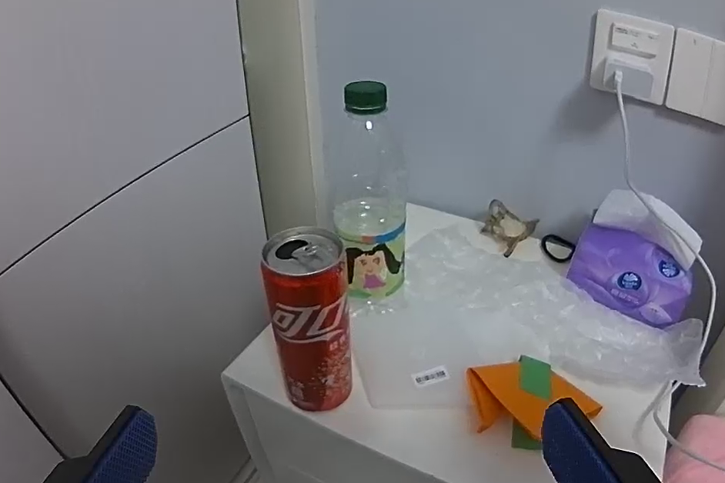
1. To approach the nearly empty plastic bottle at (369,206) from the side facing the purple tissue pack, do I come in from the left or right, in the camera view?
right
2. If the arm adds an item to the left end of the row formed by the purple tissue pack and the nearly empty plastic bottle at (369,206), which one does it go next to, the purple tissue pack or the nearly empty plastic bottle at (369,206)?
the nearly empty plastic bottle
